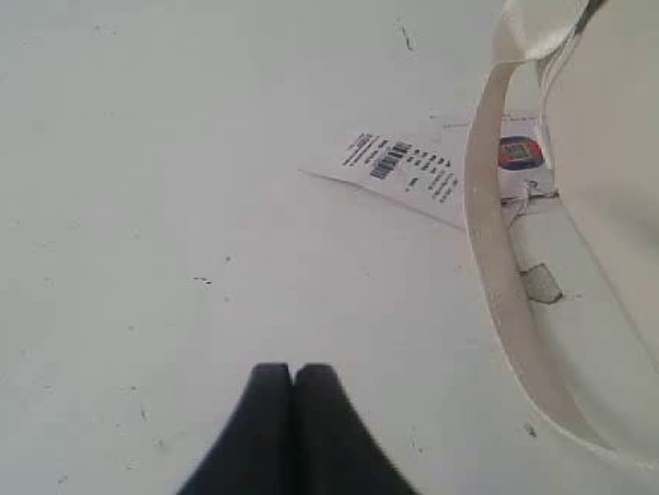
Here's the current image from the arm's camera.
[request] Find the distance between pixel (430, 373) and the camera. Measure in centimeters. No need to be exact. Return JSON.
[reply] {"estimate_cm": 28}
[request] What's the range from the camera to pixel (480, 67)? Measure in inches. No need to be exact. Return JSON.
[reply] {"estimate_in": 17}
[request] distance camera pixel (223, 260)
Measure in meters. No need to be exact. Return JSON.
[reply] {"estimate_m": 0.33}
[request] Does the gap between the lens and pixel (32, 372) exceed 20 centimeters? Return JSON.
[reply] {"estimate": true}
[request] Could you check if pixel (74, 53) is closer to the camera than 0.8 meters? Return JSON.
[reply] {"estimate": true}
